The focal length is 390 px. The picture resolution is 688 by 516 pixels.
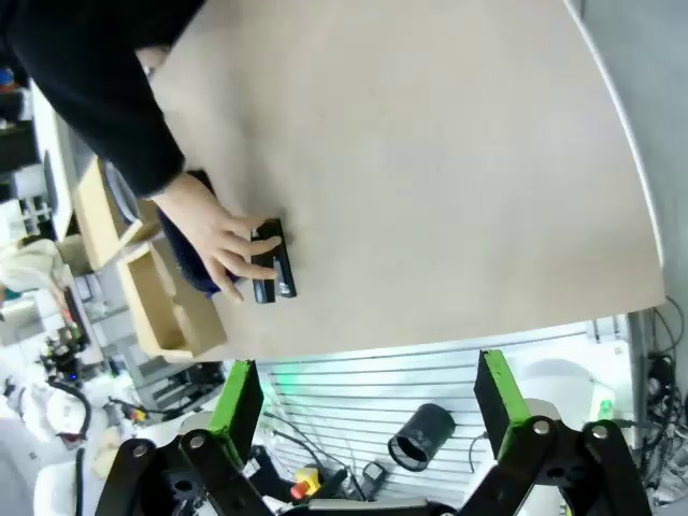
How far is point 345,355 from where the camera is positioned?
2.506 ft

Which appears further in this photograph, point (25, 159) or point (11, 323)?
point (25, 159)

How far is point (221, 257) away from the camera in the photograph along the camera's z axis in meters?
0.497

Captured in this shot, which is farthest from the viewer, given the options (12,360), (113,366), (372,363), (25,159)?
(25,159)

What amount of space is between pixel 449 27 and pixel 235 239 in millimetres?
353

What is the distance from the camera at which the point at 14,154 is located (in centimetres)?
453.5

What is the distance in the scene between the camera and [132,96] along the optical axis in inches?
15.89

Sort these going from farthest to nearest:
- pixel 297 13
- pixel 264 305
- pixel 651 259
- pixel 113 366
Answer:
pixel 113 366
pixel 264 305
pixel 297 13
pixel 651 259

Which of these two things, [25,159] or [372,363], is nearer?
[372,363]

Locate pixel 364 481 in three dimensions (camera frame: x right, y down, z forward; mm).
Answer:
(48, 493, 806)

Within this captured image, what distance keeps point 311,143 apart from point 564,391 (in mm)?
453

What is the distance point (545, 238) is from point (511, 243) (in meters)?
0.035

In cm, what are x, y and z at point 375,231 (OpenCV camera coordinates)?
(3.6, -3.9, 44.7)

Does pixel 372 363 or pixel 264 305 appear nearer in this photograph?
pixel 264 305

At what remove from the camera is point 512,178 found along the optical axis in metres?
0.329

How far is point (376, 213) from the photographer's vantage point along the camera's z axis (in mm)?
439

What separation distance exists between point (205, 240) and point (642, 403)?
0.638m

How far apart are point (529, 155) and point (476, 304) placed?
0.533 ft

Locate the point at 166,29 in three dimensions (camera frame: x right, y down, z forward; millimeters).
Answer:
(-311, -412, 549)

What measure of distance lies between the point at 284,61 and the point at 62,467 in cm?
105.4

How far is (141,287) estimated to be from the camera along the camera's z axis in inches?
32.10

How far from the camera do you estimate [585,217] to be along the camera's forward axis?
0.970 ft

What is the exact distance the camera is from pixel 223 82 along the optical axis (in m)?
0.536
